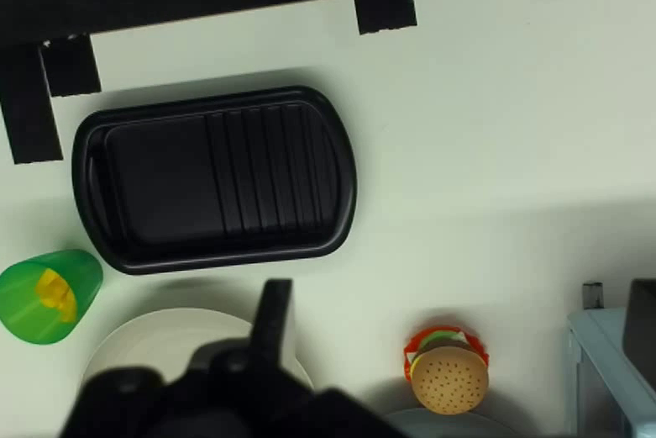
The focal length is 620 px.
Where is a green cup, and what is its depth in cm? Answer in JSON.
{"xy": [45, 289], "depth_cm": 55.2}
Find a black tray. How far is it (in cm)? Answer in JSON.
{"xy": [217, 176], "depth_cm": 57.1}
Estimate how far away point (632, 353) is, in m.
0.156
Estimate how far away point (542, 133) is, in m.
0.540
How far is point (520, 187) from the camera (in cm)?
55.4
